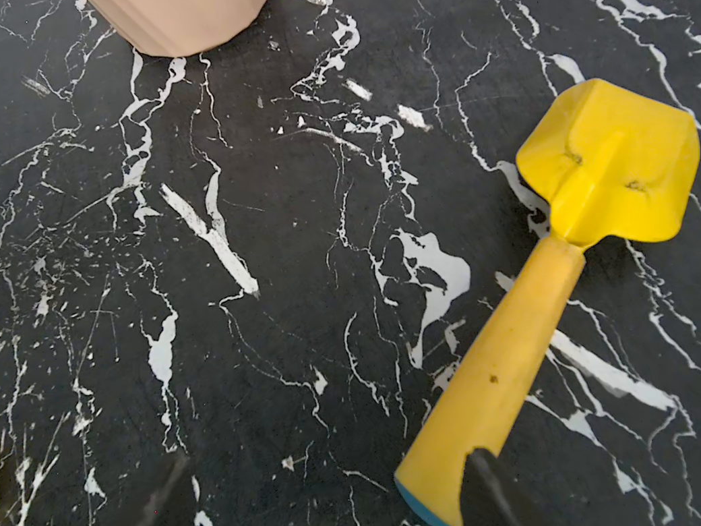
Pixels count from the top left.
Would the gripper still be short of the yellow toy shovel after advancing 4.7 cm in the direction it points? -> Yes
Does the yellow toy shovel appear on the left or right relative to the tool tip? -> Right
